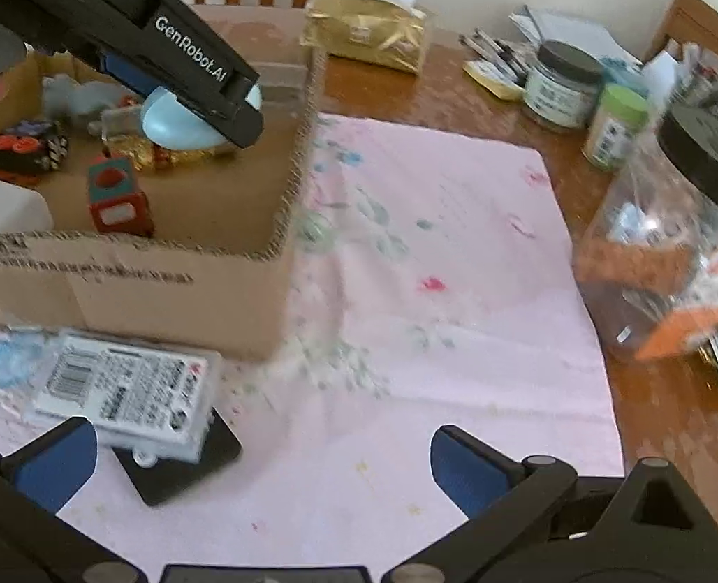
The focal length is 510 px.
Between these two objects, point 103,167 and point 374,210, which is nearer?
point 103,167

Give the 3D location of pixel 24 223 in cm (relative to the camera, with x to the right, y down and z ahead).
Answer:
(-18.3, -4.0, 24.3)

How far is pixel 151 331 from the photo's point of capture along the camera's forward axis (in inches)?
9.29

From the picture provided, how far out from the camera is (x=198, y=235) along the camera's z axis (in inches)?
11.62

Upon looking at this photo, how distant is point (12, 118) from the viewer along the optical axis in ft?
1.093

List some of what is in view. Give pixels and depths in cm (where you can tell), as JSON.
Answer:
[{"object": "pink floral cloth", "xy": [457, 314], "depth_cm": 30.5}, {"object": "black tile", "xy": [185, 470], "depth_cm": 21.0}, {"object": "case", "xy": [171, 127], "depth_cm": 16.6}, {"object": "flat clear packet", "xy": [133, 391]}]

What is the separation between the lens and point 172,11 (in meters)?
0.121

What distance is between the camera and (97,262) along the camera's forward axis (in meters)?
0.202

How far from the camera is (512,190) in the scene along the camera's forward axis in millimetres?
401

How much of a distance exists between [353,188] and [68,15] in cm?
27.2

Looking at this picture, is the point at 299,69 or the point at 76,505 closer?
the point at 76,505

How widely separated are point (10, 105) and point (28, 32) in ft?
0.937

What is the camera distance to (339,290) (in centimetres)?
30.4

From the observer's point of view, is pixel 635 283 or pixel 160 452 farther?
pixel 635 283

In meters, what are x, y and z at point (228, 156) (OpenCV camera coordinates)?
(-0.091, -0.097, 0.352)

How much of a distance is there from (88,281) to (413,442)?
0.564ft

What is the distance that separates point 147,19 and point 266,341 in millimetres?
159

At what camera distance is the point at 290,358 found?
267mm
